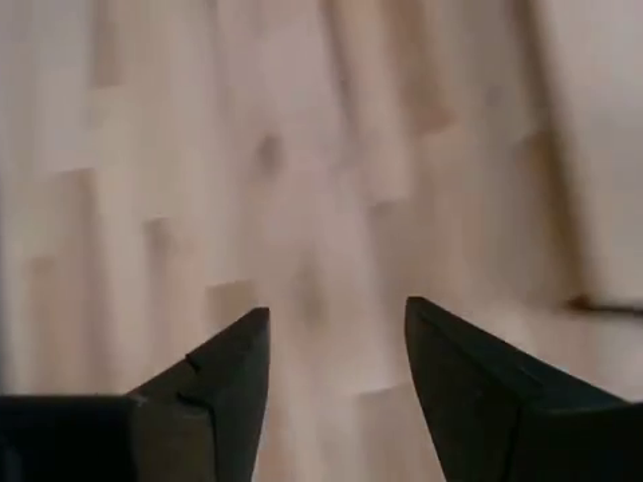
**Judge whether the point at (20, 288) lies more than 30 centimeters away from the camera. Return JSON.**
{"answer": true}

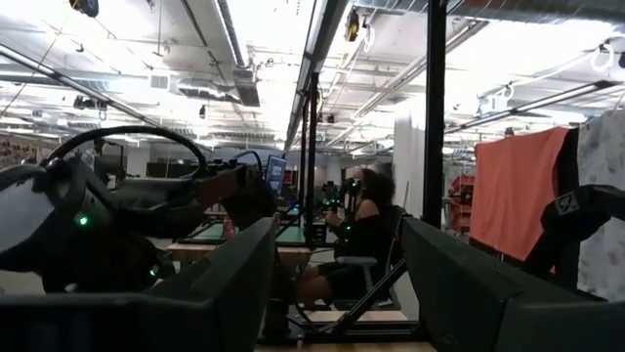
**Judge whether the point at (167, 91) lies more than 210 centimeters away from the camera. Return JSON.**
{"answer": true}

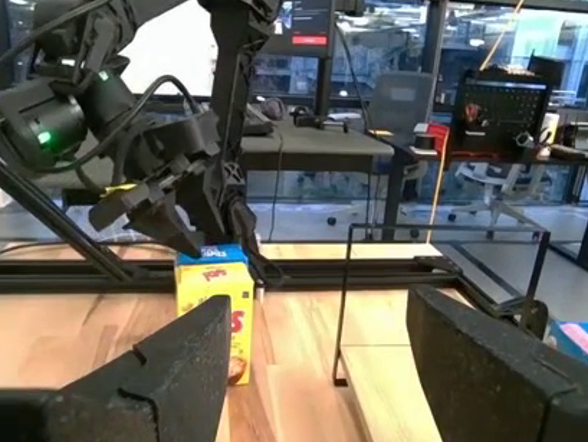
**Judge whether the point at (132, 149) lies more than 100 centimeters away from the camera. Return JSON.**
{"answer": false}

